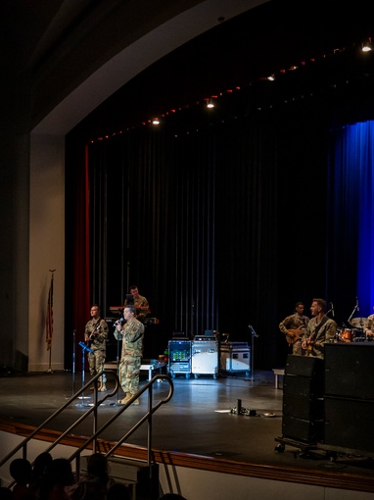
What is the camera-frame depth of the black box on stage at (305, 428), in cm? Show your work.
Edge pixels: (281, 427), (323, 433)
Actual size parallel to the image plane ≈ 37.1 cm
Size in pixels = √((323 − 281)² + (433 − 427)²) = 42 px
Focal length ≈ 800 px
Depth = focal length × actual size ÷ size in pixels = 800 × 37.1 ÷ 42 = 706.7 cm
